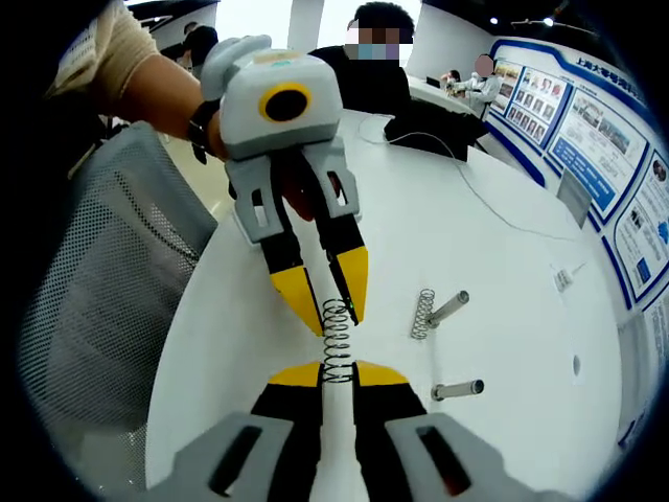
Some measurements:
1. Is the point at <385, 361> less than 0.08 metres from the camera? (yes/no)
No.
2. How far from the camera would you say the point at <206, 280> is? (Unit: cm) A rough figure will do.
Its depth is about 20 centimetres.
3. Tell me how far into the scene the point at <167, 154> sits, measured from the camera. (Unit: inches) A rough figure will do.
About 6 inches.
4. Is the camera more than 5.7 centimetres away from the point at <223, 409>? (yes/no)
Yes.
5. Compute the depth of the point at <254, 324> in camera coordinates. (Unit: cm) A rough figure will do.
I'd say 18 centimetres.
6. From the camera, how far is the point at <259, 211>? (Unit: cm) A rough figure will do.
13 centimetres, roughly.
